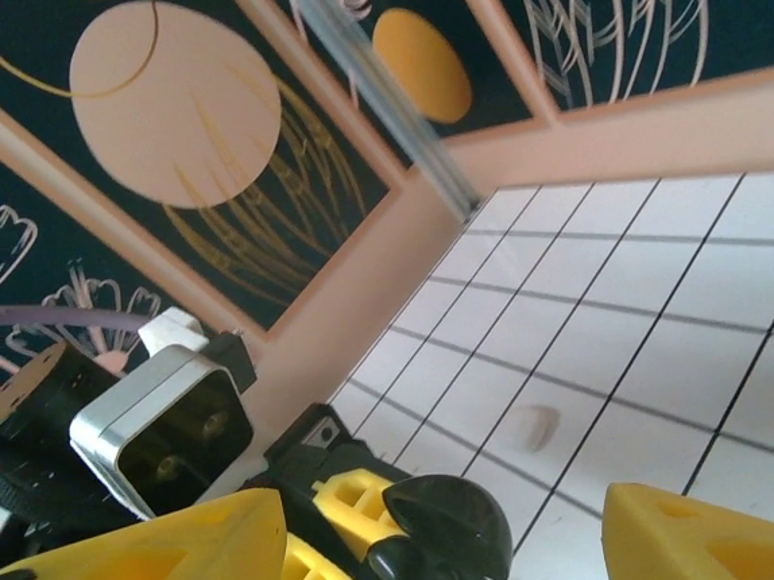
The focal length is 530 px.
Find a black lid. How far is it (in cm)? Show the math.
Pixel: (445, 513)
Edge pixels: (397, 482), (511, 554)
Size in the image = √((511 - 397)² + (554 - 482)²) = 135 px
Real size ≈ 4.0 cm
Depth = focal length × real size / size in the image = 530 × 4.0 / 135 = 15.7 cm
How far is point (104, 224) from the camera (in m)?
0.659
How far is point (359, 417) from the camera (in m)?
0.708
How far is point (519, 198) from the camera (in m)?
0.830
